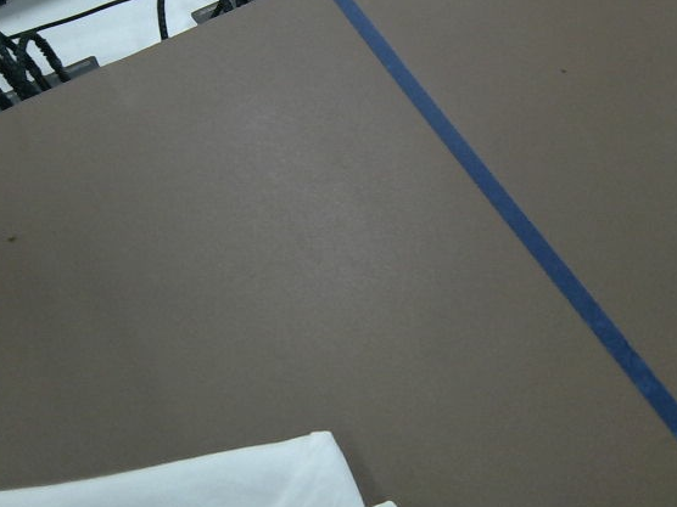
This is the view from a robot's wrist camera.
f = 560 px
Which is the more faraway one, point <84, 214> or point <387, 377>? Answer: point <84, 214>
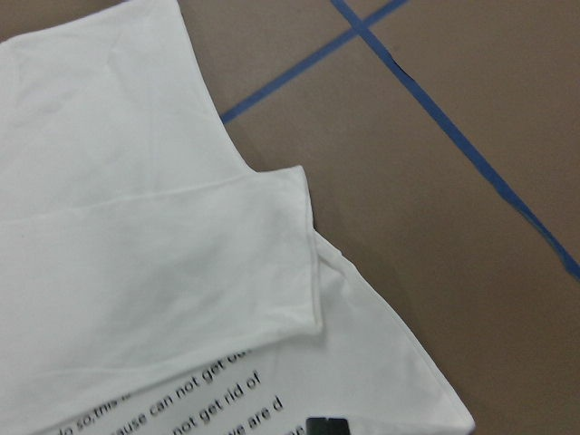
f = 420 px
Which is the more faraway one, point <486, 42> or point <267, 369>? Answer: point <486, 42>
